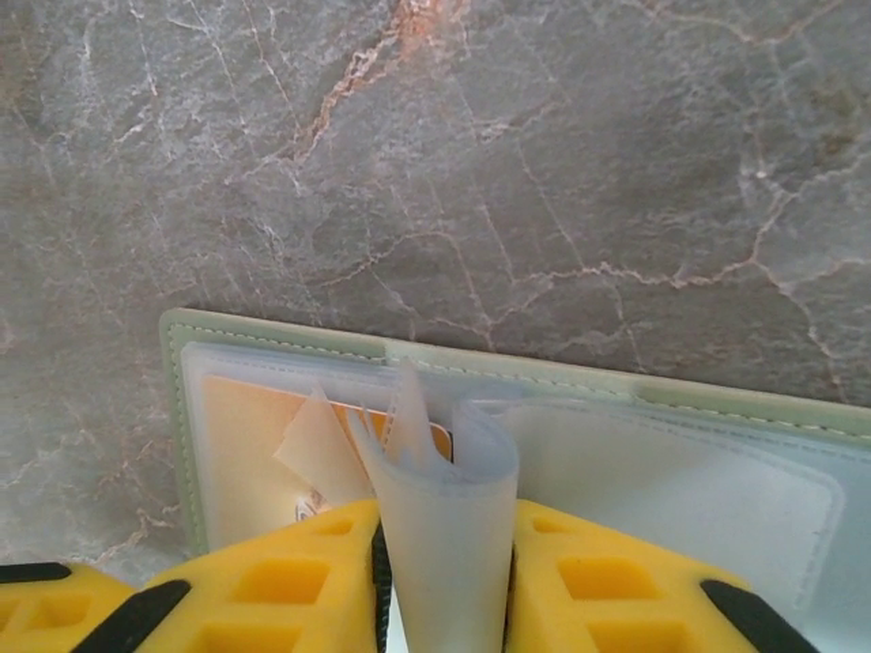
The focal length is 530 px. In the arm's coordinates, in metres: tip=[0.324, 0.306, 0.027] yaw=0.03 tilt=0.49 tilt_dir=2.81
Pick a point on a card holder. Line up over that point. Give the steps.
Card holder: at (760, 495)
Spot straight below the gripper: (463, 496)
Gap right in the image ≈ 0.047 m
Gap up in the image ≈ 0.015 m
Image right, in the arm's axes = (cos(yaw), sin(yaw)) = (cos(0.03), sin(0.03)) = (1.000, 0.030)
Image up, in the arm's axes = (-sin(yaw), cos(yaw)) = (-0.030, 1.000)
Move = gap right × image right + gap up × image up = 0.047 × (1.000, 0.030) + 0.015 × (-0.030, 1.000) = (0.047, 0.016) m
New position = tip + move = (0.324, 0.306) + (0.047, 0.016) = (0.371, 0.322) m
Distance to move = √(0.047² + 0.016²) = 0.050 m
Lined up before moving (within 0.02 m)? 0.050 ≥ 0.02, so no
